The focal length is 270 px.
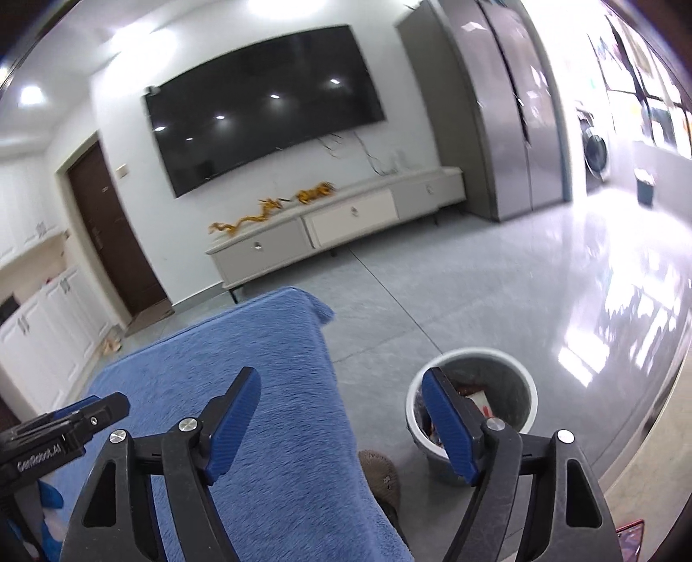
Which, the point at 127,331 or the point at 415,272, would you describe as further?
the point at 127,331

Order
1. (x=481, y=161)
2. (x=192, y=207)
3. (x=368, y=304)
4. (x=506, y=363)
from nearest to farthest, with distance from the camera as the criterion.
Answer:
1. (x=506, y=363)
2. (x=368, y=304)
3. (x=481, y=161)
4. (x=192, y=207)

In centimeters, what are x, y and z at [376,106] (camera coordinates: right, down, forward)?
(24.6, -137.0, 149.5)

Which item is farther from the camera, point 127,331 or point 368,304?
point 127,331

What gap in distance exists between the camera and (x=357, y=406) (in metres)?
0.79

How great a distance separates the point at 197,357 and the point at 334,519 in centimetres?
35.5

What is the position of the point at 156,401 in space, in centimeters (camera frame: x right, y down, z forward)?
(-30.0, 16.3, 33.2)

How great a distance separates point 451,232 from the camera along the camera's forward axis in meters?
1.67

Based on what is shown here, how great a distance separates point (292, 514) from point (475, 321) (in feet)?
3.13

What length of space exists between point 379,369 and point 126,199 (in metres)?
2.06

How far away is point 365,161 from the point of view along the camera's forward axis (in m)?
1.74

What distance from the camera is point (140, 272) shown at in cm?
217.7

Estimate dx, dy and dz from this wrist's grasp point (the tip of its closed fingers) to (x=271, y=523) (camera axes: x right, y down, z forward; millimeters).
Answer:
(-61, 152, 31)

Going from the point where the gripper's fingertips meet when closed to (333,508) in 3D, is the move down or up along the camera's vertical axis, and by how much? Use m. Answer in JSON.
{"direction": "down", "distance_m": 0.129}

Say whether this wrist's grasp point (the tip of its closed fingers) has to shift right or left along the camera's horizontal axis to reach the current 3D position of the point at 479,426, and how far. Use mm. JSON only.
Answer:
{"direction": "right", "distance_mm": 44}

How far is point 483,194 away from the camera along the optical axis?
5.111ft

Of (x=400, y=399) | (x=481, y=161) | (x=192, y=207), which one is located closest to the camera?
(x=400, y=399)

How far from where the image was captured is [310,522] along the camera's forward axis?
0.515ft

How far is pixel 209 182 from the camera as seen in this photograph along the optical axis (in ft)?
5.00

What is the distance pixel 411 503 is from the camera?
485 millimetres

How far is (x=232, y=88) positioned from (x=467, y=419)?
1.97 m

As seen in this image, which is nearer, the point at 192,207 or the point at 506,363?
the point at 506,363

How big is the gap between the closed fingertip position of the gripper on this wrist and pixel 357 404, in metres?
0.73

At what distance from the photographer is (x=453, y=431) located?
7.7 cm

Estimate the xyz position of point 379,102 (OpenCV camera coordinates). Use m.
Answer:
(0.266, -1.407, 1.483)

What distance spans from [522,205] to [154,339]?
9.681 ft

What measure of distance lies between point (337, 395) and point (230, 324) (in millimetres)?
271
